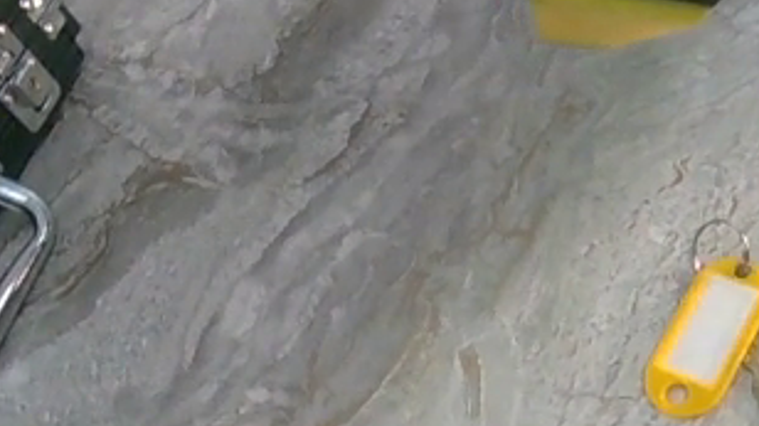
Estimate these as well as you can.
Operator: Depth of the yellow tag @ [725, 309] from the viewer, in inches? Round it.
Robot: 10
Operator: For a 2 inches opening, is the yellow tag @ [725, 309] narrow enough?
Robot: yes
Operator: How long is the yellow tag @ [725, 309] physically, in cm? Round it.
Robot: 5
